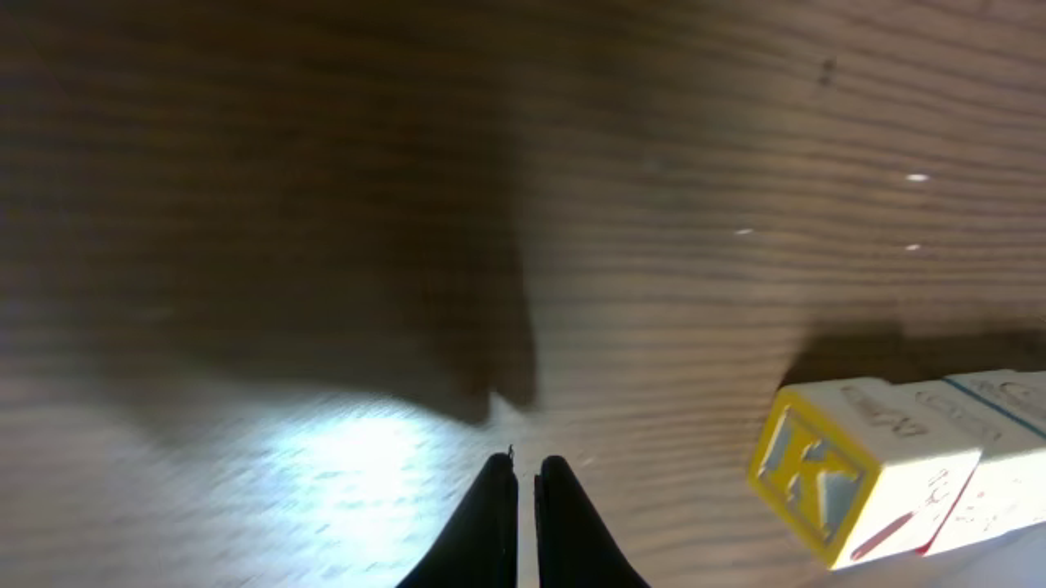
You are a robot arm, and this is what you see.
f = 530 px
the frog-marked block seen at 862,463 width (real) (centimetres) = 5
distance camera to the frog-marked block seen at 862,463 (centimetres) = 11
